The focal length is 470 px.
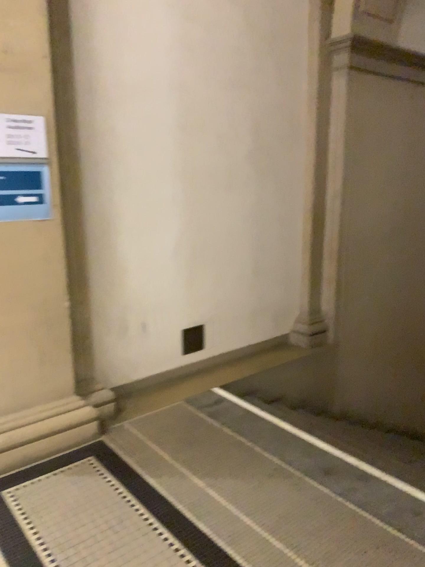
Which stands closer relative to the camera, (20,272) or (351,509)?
(351,509)

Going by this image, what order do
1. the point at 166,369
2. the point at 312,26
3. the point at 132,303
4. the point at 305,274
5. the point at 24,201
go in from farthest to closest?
the point at 305,274
the point at 312,26
the point at 166,369
the point at 132,303
the point at 24,201

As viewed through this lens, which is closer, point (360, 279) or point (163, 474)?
point (163, 474)

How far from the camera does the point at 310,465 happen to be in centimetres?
252

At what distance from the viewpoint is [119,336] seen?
10.7ft

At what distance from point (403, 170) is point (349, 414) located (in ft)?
7.96

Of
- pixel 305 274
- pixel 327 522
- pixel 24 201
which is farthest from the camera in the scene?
pixel 305 274

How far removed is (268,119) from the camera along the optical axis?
12.5 ft

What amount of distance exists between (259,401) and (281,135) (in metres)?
2.16

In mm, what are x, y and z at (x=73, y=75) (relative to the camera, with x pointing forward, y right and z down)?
(2758, -815, -1199)

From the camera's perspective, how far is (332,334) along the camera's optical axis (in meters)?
4.38

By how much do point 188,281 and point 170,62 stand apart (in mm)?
1517

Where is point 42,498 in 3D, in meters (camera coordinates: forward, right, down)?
(2.30, -0.83, 1.05)

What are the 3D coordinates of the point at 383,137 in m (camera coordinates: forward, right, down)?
(4.32, 1.54, -1.31)

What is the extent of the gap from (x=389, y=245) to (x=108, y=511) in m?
3.52

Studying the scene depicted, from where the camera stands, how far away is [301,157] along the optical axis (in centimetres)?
410

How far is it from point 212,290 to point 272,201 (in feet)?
3.05

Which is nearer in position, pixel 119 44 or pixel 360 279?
pixel 119 44

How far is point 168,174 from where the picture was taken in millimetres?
3301

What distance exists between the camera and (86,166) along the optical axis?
291 cm

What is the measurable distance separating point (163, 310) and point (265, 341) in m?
1.17

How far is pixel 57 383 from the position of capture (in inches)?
107

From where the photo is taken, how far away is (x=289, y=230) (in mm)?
4184
